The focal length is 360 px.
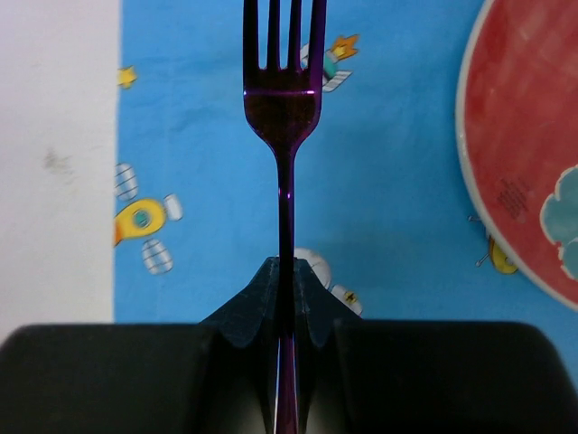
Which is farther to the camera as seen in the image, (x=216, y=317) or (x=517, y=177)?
(x=517, y=177)

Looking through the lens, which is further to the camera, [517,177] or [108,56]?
[108,56]

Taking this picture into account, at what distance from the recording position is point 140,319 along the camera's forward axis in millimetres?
213

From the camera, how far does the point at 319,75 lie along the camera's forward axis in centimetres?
12.1

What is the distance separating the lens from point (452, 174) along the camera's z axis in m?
0.186

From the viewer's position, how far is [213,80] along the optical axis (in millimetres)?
192

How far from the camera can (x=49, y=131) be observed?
205mm

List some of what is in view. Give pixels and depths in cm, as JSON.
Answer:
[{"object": "purple fork", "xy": [283, 99], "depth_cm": 12.1}, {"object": "red plate", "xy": [533, 154], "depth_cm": 17.2}, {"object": "blue cartoon-print mat", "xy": [388, 181], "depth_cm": 19.0}]

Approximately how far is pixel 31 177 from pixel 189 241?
0.103 metres

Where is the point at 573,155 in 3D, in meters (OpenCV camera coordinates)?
(0.141, -0.030, 0.173)

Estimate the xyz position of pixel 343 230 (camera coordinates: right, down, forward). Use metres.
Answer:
(0.032, 0.008, 0.195)

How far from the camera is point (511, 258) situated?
166mm

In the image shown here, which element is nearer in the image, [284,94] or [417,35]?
[284,94]

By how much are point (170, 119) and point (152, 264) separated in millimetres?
84

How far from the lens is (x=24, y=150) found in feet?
0.680

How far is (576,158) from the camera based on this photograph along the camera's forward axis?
173mm

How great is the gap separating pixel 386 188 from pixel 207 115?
0.344 feet

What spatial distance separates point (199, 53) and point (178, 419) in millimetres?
192
